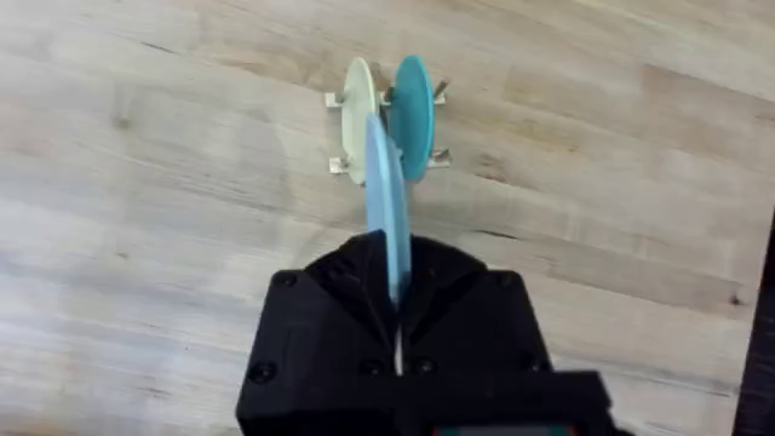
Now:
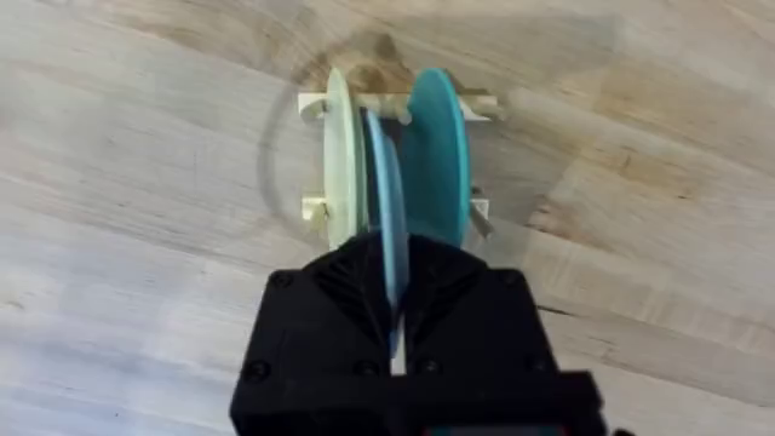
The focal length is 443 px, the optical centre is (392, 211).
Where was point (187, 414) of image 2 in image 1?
[243, 345]
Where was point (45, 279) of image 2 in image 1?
[147, 233]
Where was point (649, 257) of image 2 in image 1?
[561, 192]
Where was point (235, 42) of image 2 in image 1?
[286, 70]
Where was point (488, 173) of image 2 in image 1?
[445, 140]
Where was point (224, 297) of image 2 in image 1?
[275, 240]
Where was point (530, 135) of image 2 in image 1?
[468, 115]
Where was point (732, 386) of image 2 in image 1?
[647, 290]
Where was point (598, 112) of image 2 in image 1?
[506, 100]
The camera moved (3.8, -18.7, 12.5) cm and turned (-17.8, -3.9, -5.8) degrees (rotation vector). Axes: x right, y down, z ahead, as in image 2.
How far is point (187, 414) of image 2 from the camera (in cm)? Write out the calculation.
In image 1: (243, 345)
Lens distortion: small
Without the rotation = (243, 345) rotated by (17.8, 3.9, 5.8) degrees = (276, 189)
Parallax in y = 189 - 414 = -225 px
Pixels from centre = 189 - 211 = -22 px
Depth = (focal length * move down - pixels from centre * move ahead) / parallax = (443 * (-18.7) - (-22) * 12.5) / (-225) = (-8284.1 - (-275)) / (-225) = -8009.1 / (-225) = 35.6 cm
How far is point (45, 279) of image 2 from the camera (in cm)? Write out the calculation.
In image 1: (147, 233)
Lens distortion: small
Without the rotation = (147, 233) rotated by (17.8, 3.9, 5.8) degrees = (182, 70)
Parallax in y = 70 - 279 = -209 px
Pixels from centre = 70 - 211 = -141 px
Depth = (focal length * move down - pixels from centre * move ahead) / parallax = (443 * (-18.7) - (-141) * 12.5) / (-209) = (-8284.1 - (-1762.5)) / (-209) = -6521.6 / (-209) = 31.2 cm
